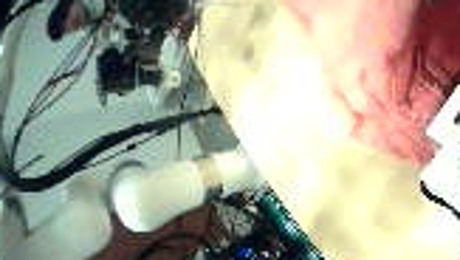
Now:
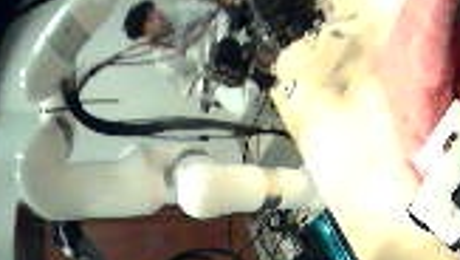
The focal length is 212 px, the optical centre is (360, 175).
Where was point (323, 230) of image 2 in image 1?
[271, 205]
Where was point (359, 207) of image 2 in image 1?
[301, 189]
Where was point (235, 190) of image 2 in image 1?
[174, 192]
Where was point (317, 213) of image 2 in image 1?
[263, 190]
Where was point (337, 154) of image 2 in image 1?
[271, 132]
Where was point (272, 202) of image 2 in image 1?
[214, 191]
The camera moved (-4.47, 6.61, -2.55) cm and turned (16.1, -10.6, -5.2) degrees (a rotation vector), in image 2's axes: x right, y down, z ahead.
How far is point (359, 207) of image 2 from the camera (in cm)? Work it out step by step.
Same point in image 1: (301, 189)
Lens distortion: small
With the camera's turn undone = (301, 189) rotated by (-16.1, 10.6, 5.2) degrees = (336, 246)
Shift in y = 246 - 207 = 39 px
Pixels from centre = 246 - 175 = 71 px
Depth = (focal length × move down - pixels from centre × move ahead) / shift = (212 × 6.61 - 71 × (-2.55)) / 39 = (1401.32 - (-181.05)) / 39 = 1582.37 / 39 = 40.6 cm
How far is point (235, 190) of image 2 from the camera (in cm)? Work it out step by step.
Same point in image 1: (174, 192)
Lens distortion: too large to triangulate
Depth ≈ 34.3 cm
